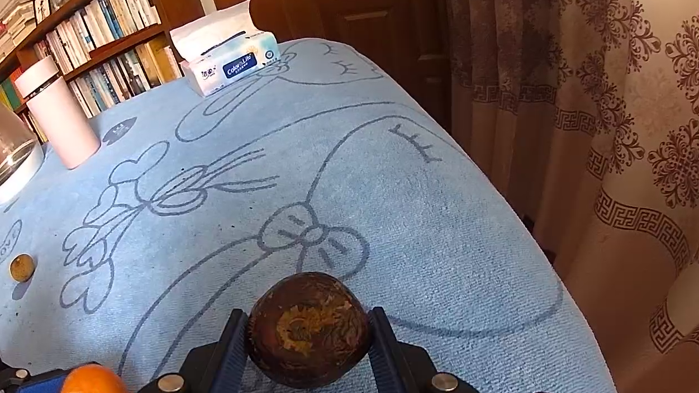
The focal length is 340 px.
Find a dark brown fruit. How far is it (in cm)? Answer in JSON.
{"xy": [308, 330], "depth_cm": 10.3}
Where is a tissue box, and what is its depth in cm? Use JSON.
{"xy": [229, 66], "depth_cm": 41.6}
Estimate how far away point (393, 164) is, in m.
0.226
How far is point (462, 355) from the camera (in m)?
0.125
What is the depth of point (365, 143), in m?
0.251
